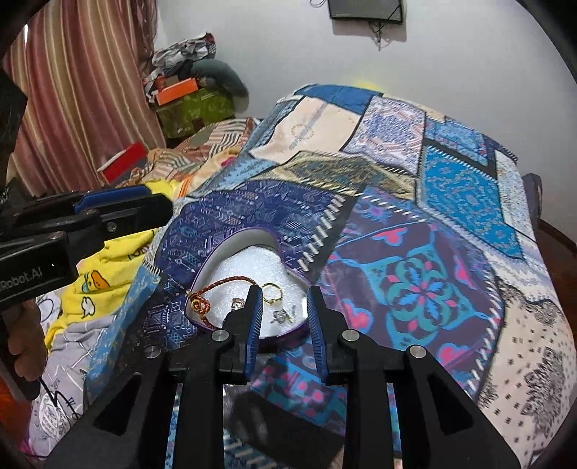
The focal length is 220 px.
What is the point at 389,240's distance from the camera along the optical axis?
0.638 feet

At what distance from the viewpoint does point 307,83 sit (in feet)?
3.833

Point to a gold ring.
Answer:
(272, 291)

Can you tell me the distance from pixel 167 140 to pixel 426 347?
1969 millimetres

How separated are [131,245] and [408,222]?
471mm

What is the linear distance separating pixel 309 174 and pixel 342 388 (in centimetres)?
26.1

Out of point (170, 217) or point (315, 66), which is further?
point (315, 66)

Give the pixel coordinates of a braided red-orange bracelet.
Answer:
(202, 301)

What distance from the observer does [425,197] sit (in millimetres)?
295

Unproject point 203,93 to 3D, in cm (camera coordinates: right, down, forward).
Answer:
(-54.2, -100.0, 123.0)

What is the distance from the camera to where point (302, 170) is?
1.055 feet

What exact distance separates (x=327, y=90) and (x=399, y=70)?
2.466ft

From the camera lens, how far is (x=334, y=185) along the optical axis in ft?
0.862

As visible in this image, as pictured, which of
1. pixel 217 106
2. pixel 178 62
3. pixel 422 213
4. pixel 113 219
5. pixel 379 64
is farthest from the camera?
pixel 217 106

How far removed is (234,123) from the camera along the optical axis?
36.67 inches

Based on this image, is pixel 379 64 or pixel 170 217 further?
pixel 379 64

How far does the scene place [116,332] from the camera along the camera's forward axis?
187 millimetres

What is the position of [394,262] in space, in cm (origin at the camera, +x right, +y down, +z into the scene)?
(10.1, 2.1, 18.1)

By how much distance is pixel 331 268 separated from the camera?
19.4 cm

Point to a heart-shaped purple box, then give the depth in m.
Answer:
(220, 254), 0.192 m
